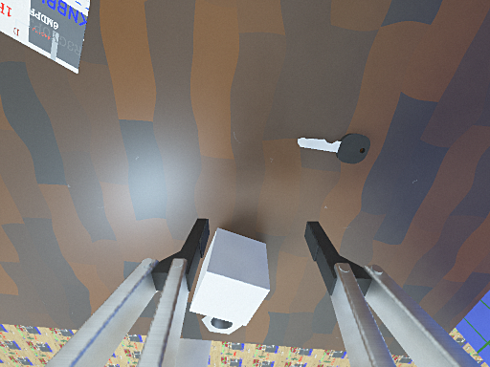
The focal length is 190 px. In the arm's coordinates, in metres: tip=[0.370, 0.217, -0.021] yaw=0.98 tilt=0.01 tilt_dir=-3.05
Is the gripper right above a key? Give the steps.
Key: at (342, 146)
Where the gripper would land: (255, 198)
Offset right in the image ≈ 0.061 m
Offset up in the image ≈ 0.047 m
Image right, in the arm's axes = (cos(yaw), sin(yaw)) = (cos(0.98), sin(0.98)) = (0.557, 0.830)
Image up, in the arm's axes = (-sin(yaw), cos(yaw)) = (-0.830, 0.557)
Move = offset right × image right + offset up × image up = 0.061 × (0.557, 0.830) + 0.047 × (-0.830, 0.557) = (-0.005, 0.077) m
Target = tip + move = (0.370, 0.217) + (-0.005, 0.077) = (0.365, 0.294) m
Length of the move = √((-0.005)² + 0.077²) = 0.077 m
Lined up (within 0.02 m)? 0.077 ≥ 0.02, so no
